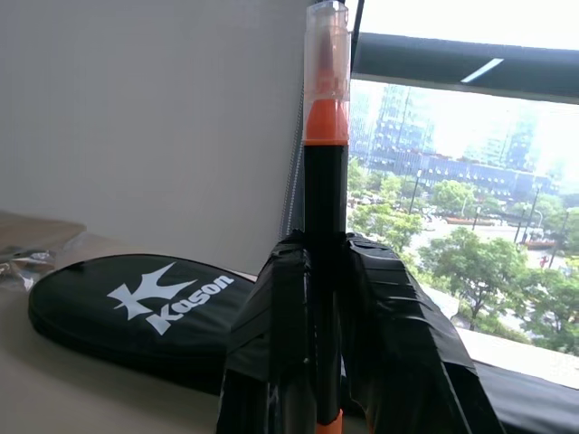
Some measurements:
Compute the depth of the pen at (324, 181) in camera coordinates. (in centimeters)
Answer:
9.1 cm
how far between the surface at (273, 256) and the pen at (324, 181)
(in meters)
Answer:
0.024 m
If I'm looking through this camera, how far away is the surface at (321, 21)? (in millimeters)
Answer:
87 mm
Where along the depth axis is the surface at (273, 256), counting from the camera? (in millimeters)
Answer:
82 mm
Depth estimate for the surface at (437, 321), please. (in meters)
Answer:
0.060 m
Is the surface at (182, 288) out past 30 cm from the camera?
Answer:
yes
